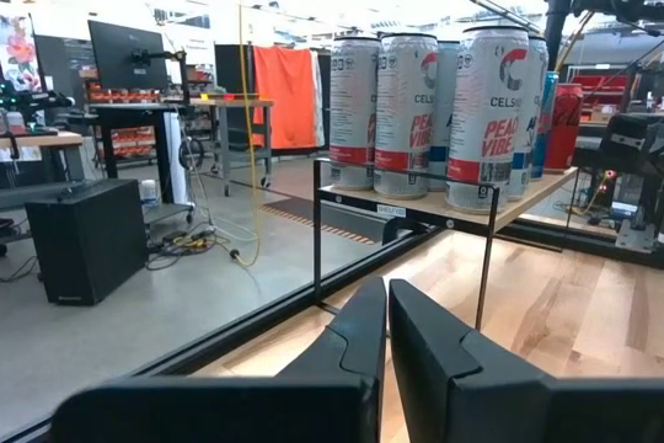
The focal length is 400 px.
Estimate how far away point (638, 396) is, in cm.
3.5
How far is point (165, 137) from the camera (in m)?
3.300
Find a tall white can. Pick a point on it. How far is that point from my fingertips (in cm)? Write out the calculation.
Where the fingertips would meet: pixel (387, 294), depth ≈ 11.0 cm
Tall white can: pixel (536, 51), depth ≈ 36.2 cm
Ahead = object depth − fingertip depth = 36.2 − 11.0 = 25.2 cm
Right of the fingertips ≈ 16.1 cm
Down from the fingertips ≈ -17.8 cm
Straight-line distance = √(ahead² + right² + down²) = √(25.2² + 16.1² + (-17.8)²) = 34.8 cm
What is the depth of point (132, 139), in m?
4.199
